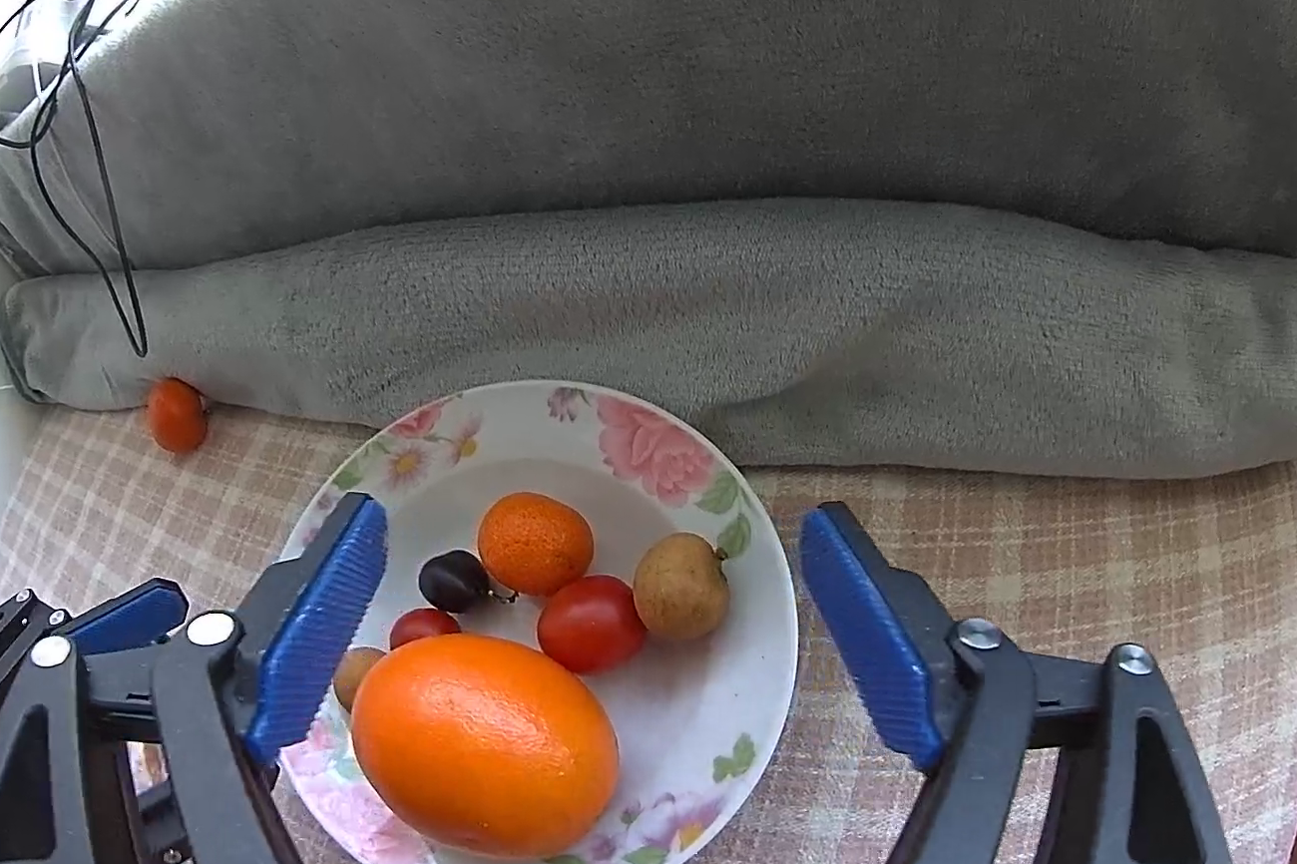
Q: Is the width of the tangerine located at x=536, y=544 above 9 centimetres? Reply YES or NO.
A: NO
Q: ok so the fruit plate located at x=771, y=591 and the blanket located at x=686, y=311, which one is further away from the camera in this shot
A: The blanket
Q: What distance is there between the fruit plate located at x=771, y=591 and the blanket located at x=686, y=311 (cm)? Round it. Spell it out.
A: Nine centimetres
Q: Estimate how far from the lens the tangerine located at x=536, y=544 is. I need it in cm. Round it. Spell it out.
A: Eighteen centimetres
